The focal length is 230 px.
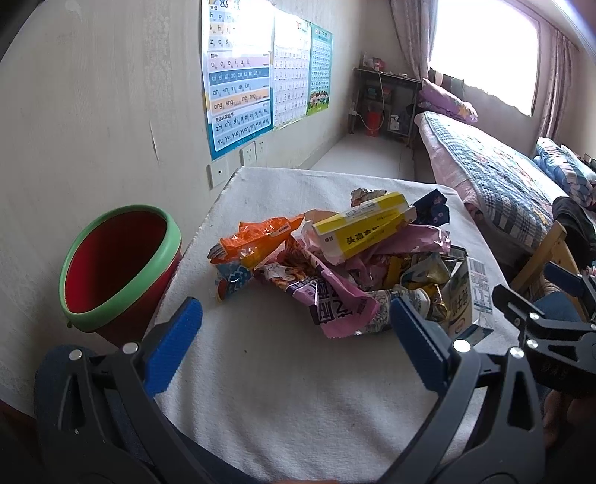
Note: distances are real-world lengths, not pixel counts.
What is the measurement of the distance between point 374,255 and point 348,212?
0.063m

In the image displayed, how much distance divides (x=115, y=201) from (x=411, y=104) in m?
2.600

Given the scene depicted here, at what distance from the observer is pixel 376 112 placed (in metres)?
2.064

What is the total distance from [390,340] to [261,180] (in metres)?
0.382

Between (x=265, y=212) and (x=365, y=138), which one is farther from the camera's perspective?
(x=365, y=138)

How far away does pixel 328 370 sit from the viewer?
0.198m

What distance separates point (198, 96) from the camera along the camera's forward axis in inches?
20.38

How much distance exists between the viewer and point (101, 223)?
12.32 inches

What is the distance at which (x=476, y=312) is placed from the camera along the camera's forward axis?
0.184 metres

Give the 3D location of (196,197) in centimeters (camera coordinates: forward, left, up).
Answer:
(66.7, 31.5, 11.6)

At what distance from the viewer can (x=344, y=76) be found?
158.1 cm

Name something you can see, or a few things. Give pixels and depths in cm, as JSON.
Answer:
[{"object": "yellow box", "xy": [358, 227], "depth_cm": 25.2}, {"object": "orange wrapper", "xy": [253, 238], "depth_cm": 25.3}, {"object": "white-clothed table", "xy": [283, 391], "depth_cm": 18.1}]

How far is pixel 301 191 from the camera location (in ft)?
1.438

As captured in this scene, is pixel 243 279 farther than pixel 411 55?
No

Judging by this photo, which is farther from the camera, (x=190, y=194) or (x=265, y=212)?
(x=190, y=194)

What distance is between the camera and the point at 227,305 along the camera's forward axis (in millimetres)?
249

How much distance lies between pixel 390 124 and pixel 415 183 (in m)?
2.048

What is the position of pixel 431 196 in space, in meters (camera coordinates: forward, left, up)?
(0.308, -0.209, 0.058)
